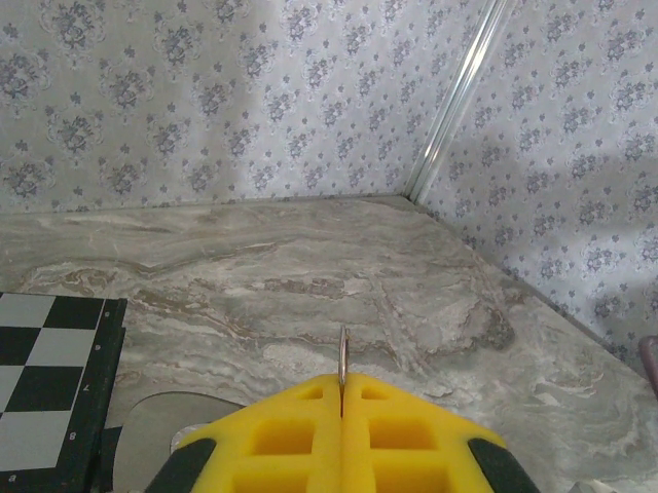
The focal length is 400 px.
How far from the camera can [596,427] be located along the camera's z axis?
1.643 ft

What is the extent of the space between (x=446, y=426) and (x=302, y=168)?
734 millimetres

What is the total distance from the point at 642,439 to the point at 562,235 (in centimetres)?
38.0

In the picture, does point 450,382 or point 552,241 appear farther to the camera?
point 552,241

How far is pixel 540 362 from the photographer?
0.578m

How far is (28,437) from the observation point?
0.874 ft

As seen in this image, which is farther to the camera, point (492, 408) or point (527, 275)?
point (527, 275)

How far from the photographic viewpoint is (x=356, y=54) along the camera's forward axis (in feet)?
2.282

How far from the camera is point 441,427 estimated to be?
0.067 m

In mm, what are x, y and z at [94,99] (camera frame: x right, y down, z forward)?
(-303, -187, 503)

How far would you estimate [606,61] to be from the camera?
689 millimetres

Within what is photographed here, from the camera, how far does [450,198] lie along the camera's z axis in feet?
3.139

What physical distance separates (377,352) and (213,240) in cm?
28.1

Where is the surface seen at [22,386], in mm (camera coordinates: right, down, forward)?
(-228, 102, 292)

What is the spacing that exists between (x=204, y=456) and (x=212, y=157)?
0.637m

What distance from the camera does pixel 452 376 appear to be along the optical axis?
0.499m

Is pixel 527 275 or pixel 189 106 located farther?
pixel 527 275
